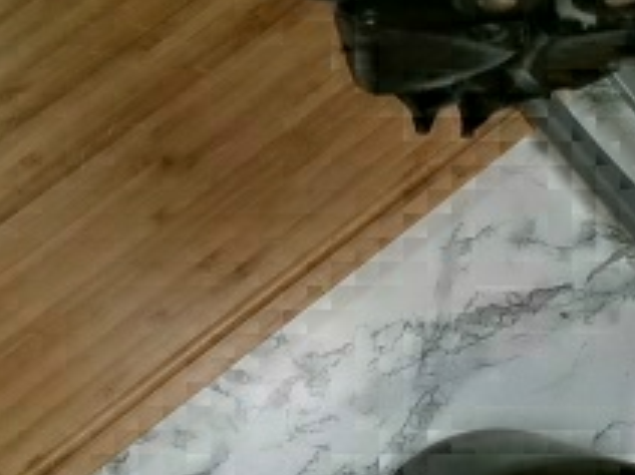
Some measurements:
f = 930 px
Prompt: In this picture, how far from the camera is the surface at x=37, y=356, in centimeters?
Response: Maybe 48.0 cm.

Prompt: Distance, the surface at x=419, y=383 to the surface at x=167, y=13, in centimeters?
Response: It comes to 24.6 cm.

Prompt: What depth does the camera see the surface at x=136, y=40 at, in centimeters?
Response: I'd say 50.4 cm.

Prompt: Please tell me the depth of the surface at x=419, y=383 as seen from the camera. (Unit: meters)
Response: The camera is 0.517 m from the surface at x=419, y=383.

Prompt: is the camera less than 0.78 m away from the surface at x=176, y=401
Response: yes

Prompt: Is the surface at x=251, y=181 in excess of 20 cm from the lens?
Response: yes

